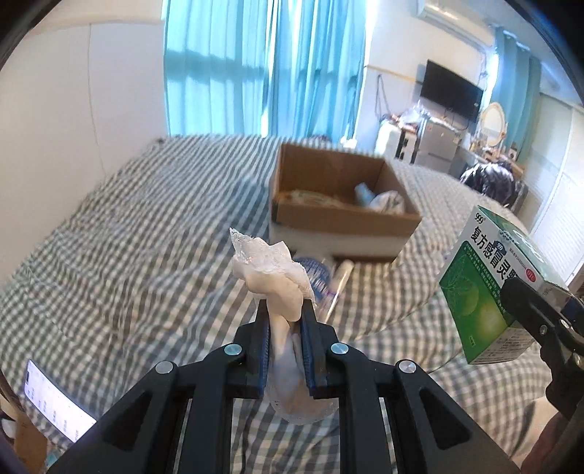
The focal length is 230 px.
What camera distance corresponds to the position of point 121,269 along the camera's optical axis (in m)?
0.31

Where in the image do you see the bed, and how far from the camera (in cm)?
(120, 234), 35.3 cm

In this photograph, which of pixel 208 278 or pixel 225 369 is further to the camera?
pixel 208 278

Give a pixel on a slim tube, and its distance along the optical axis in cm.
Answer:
(339, 280), 31.1 cm

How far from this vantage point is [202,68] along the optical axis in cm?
79.0

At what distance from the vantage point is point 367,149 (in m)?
2.03

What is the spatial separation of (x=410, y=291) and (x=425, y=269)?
0.07 meters

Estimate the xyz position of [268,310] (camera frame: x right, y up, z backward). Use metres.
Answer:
(-0.007, -0.028, -0.101)

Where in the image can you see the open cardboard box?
(339, 203)

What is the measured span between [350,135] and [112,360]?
7.973 ft

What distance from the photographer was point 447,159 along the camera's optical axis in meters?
1.54

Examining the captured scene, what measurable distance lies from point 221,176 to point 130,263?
0.28m

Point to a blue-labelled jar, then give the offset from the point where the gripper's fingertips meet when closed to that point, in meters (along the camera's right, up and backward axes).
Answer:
(318,273), offset (0.043, 0.006, -0.140)

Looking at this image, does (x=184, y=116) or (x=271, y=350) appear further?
(x=184, y=116)

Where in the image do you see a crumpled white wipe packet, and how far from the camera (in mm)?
[271,277], 92 mm

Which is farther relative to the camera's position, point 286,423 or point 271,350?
point 286,423

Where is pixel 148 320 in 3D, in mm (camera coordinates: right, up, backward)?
(-178, -93, -248)

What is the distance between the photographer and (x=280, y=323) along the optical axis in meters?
0.10

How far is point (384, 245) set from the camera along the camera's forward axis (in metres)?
0.32

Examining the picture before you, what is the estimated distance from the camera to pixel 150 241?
0.35 metres

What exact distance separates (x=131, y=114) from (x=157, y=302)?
593 millimetres

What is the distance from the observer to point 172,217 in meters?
0.39
